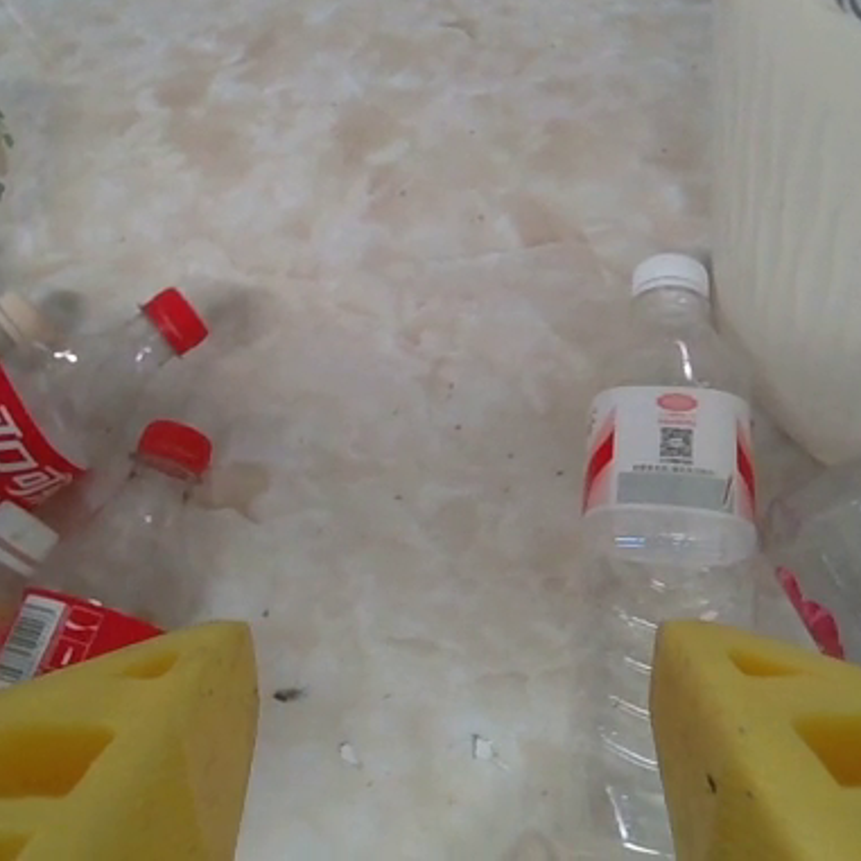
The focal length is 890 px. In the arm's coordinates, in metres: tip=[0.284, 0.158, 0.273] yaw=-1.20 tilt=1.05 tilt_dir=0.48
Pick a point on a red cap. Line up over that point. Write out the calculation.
Red cap: pixel (168, 308)
Going straight down, the gripper lands at: (589, 840)
Offset right in the picture ≈ -0.170 m
Offset up in the picture ≈ 0.214 m
Picture right, in the arm's axes = (cos(yaw), sin(yaw)) = (cos(-1.20), sin(-1.20)) = (0.362, -0.932)
Picture up, in the arm's axes = (-sin(yaw), cos(yaw)) = (0.932, 0.362)
Move = offset right × picture right + offset up × picture up = -0.170 × (0.362, -0.932) + 0.214 × (0.932, 0.362) = (0.138, 0.236) m
Goal = tip + move = (0.284, 0.158) + (0.138, 0.236) = (0.422, 0.394) m
Distance to move = √(0.138² + 0.236²) = 0.273 m
Lined up before moving (within 0.02 m)? 0.273 ≥ 0.02, so no
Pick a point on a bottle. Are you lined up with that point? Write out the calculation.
Bottle: pixel (670, 538)
Going straight down, the gripper lands at: (589, 840)
Offset right in the picture ≈ 0.039 m
Offset up in the picture ≈ 0.086 m
Picture right, in the arm's axes = (cos(yaw), sin(yaw)) = (cos(-1.20), sin(-1.20)) = (0.362, -0.932)
Picture up, in the arm's axes = (-sin(yaw), cos(yaw)) = (0.932, 0.362)
Move = offset right × picture right + offset up × picture up = 0.039 × (0.362, -0.932) + 0.086 × (0.932, 0.362) = (0.094, -0.005) m
Goal = tip + move = (0.284, 0.158) + (0.094, -0.005) = (0.378, 0.153) m
Distance to move = √(0.094² + (-0.005)²) = 0.094 m
Lined up (within 0.02 m)? 0.094 ≥ 0.02, so no
